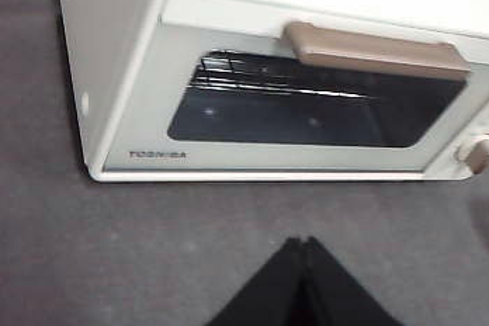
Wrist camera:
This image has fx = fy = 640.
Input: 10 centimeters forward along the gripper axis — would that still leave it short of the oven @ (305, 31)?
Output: yep
